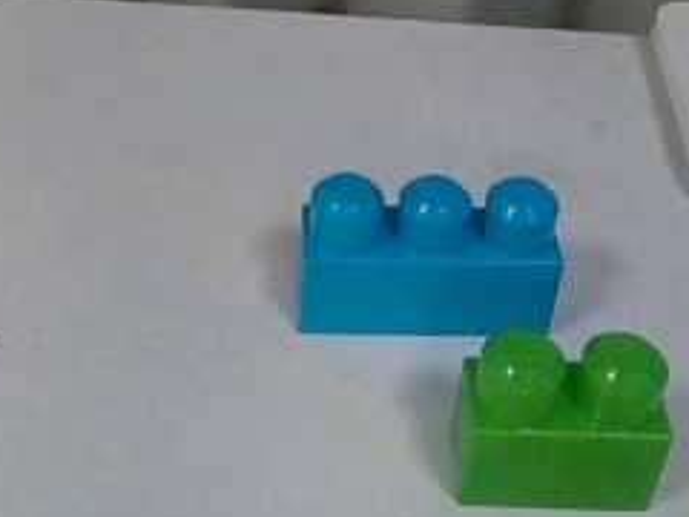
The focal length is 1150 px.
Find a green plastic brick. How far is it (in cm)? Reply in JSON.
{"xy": [549, 432], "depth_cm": 35.4}
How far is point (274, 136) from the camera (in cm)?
56.0
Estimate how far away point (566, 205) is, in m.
0.522
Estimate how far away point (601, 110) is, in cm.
60.0
